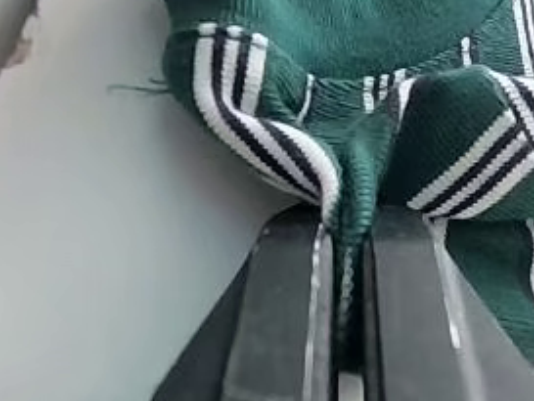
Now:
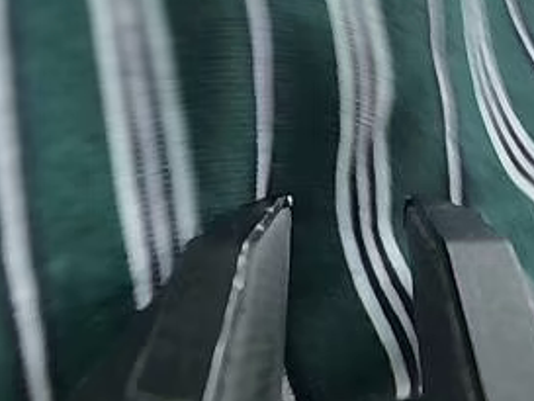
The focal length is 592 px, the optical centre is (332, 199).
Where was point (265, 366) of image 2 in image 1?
on the gripper
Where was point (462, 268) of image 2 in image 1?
on the gripper
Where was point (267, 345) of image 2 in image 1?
on the gripper
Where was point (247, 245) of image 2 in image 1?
on the gripper
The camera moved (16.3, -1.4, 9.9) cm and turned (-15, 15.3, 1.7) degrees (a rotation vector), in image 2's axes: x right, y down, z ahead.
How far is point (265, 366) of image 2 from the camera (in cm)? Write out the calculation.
Same point in image 1: it moves with the camera, so can't triangulate
Depth ~ 7.7 cm
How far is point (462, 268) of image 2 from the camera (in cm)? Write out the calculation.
Same point in image 1: it moves with the camera, so can't triangulate
Depth ~ 7.2 cm
